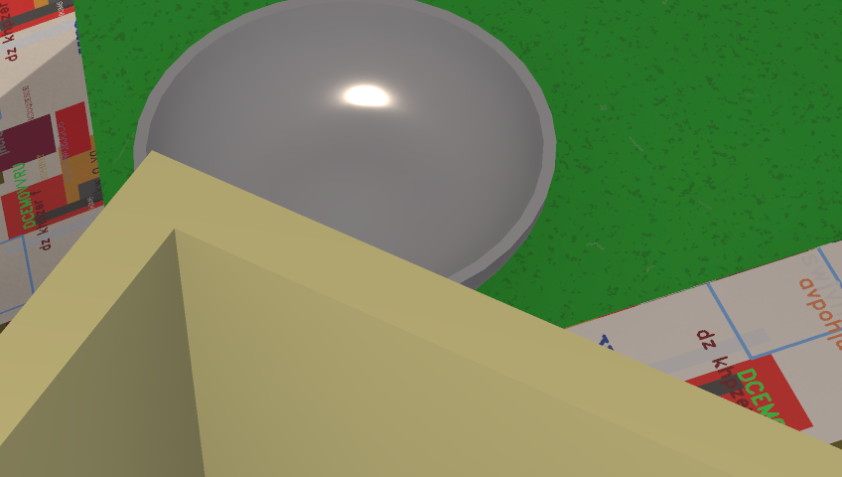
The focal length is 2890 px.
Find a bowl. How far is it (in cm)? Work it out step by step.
Location: (366, 126)
Edges: (184, 53), (550, 181)
Size in pixels = √((550 - 184)² + (181 - 53)²) = 388 px
Actual size ≈ 9.7 cm
Distance from the camera = focal length × actual size / size in pixels = 2890 × 9.7 / 388 = 72.2 cm
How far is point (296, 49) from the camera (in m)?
0.71
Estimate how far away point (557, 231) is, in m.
0.70
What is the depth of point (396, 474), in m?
0.50
